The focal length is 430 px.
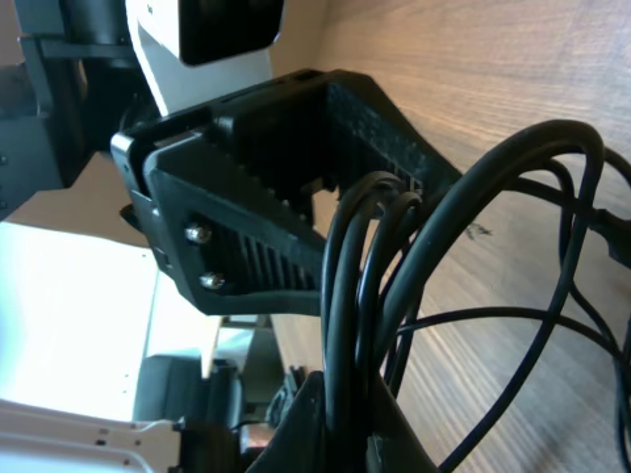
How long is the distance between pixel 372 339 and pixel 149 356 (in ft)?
8.926

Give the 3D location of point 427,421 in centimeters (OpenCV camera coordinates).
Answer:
(8.3, 13.6, 30.8)

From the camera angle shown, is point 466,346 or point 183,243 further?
point 466,346

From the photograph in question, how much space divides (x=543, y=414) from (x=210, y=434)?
32.3 cm

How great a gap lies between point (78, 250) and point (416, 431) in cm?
231.8

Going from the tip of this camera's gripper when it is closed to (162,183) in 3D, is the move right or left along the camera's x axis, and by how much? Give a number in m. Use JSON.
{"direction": "left", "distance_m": 0.053}

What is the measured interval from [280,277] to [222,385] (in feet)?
8.056

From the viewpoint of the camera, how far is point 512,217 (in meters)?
0.260

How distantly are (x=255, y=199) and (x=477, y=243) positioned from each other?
0.205m

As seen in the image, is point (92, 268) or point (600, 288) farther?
point (92, 268)

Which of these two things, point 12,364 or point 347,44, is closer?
point 347,44

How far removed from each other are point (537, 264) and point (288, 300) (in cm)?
16.6

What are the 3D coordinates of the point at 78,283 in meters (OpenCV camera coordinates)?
(-1.230, 0.243, 2.313)

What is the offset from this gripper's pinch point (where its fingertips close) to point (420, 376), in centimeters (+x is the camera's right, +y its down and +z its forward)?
(7.5, 7.4, 23.1)

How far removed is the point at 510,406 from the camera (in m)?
0.237

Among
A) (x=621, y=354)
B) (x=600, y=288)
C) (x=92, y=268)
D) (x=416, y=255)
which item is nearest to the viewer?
(x=416, y=255)

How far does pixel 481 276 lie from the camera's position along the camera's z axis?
0.910 ft

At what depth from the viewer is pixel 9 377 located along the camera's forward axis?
7.979ft

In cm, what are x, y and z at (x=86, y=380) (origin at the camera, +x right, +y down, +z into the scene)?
(-129.5, 81.8, 251.4)

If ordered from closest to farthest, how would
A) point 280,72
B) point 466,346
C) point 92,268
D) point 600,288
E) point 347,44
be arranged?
point 600,288
point 466,346
point 347,44
point 280,72
point 92,268

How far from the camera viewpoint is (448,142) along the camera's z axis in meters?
0.338

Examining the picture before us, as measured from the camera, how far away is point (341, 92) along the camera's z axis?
0.563ft

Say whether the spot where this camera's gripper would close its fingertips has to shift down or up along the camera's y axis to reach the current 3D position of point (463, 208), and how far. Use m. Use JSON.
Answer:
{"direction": "up", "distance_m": 0.040}

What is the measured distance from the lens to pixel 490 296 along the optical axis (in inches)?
10.49

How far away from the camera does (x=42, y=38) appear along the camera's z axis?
0.202 meters

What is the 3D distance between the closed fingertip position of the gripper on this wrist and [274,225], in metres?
0.051

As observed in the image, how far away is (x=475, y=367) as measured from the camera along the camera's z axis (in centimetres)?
27.0
